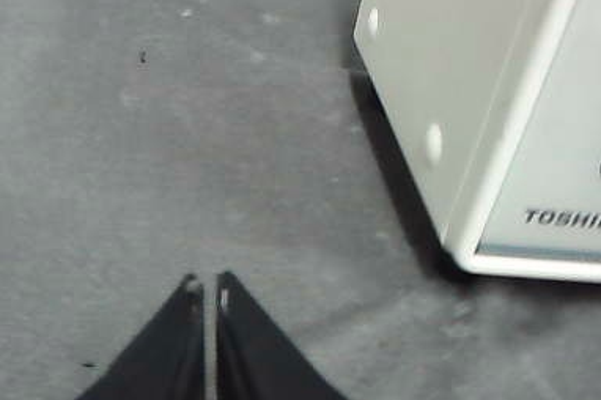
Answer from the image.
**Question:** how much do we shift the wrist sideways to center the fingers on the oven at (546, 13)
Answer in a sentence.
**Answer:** The lateral move that lines the hand up with the oven at (546, 13) is 4.0 inches to the right.

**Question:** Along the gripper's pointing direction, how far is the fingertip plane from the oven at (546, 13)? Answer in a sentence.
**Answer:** Moving straight along its axis, the tool tip reaches the level of the oven at (546, 13) after 4.5 inches.

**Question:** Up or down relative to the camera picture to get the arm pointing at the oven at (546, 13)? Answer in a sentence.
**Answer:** For the fingers to point right at the oven at (546, 13), the wrist-cam view says move up.

